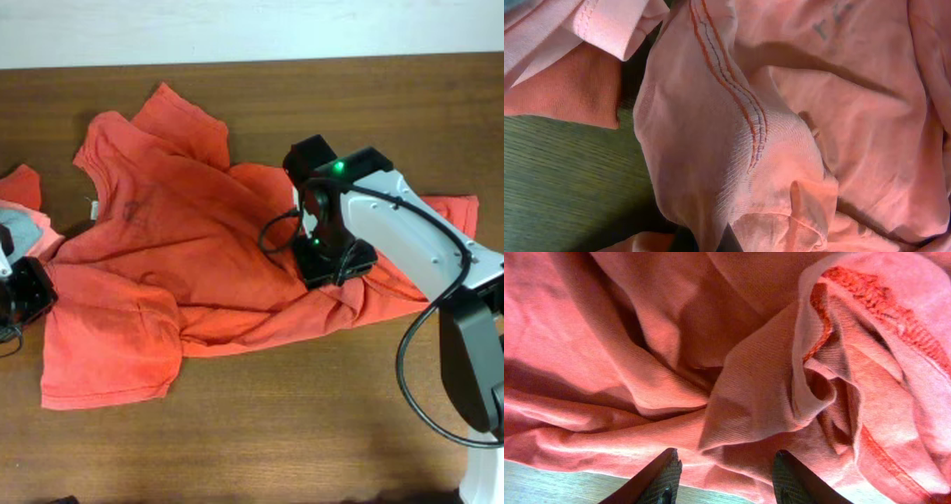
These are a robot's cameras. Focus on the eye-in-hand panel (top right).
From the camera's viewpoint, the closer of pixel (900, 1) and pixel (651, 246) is pixel (651, 246).
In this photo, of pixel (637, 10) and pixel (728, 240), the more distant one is pixel (637, 10).
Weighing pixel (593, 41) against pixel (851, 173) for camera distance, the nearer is pixel (593, 41).
